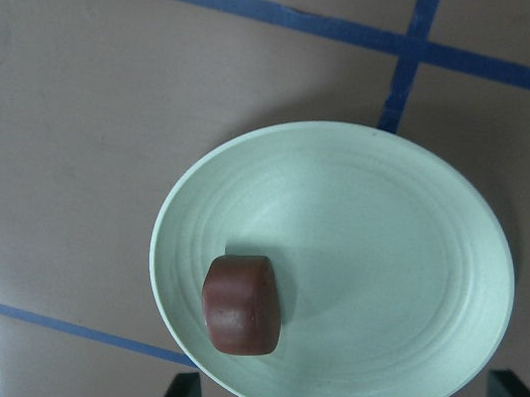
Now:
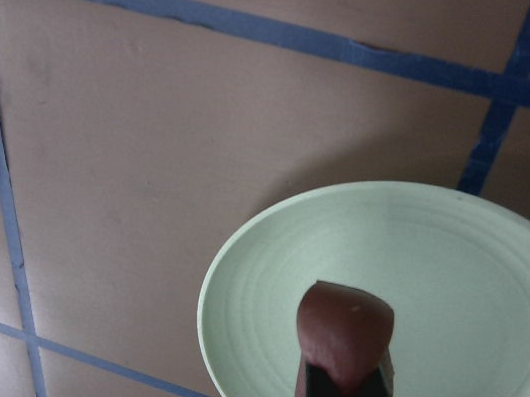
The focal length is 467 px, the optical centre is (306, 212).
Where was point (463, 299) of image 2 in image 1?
[384, 234]
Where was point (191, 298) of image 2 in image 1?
[143, 250]
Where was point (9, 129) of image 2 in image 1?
out of view
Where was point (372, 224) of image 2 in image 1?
[305, 169]
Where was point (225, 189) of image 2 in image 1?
[175, 142]
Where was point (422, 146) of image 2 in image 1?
[345, 98]
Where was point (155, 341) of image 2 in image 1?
[109, 296]
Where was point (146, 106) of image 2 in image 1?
[101, 65]
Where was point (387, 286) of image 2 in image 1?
[320, 226]
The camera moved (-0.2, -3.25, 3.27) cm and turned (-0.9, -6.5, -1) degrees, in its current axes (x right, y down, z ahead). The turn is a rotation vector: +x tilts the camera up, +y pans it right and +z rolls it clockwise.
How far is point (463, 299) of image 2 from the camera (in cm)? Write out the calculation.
Match in image 1: (384, 234)
Lens distortion: small
With the camera's turn undone = (384, 234) rotated by (0.9, 6.5, 1) degrees = (439, 229)
Parallax in y = 229 - 299 = -70 px
Pixels from centre = 229 - 212 = 17 px
Depth = (focal length * move down - pixels from centre * move ahead) / parallax = (467 * (-3.25) - 17 * 3.27) / (-70) = (-1517.75 - 55.59) / (-70) = -1573.34 / (-70) = 22.5 cm
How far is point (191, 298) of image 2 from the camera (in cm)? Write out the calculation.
Match in image 1: (143, 250)
Lens distortion: small
With the camera's turn undone = (143, 250) rotated by (0.9, 6.5, 1) degrees = (200, 239)
Parallax in y = 239 - 298 = -59 px
Pixels from centre = 239 - 212 = 27 px
Depth = (focal length * move down - pixels from centre * move ahead) / parallax = (467 * (-3.25) - 27 * 3.27) / (-59) = (-1517.75 - 88.29) / (-59) = -1606.04 / (-59) = 27.2 cm
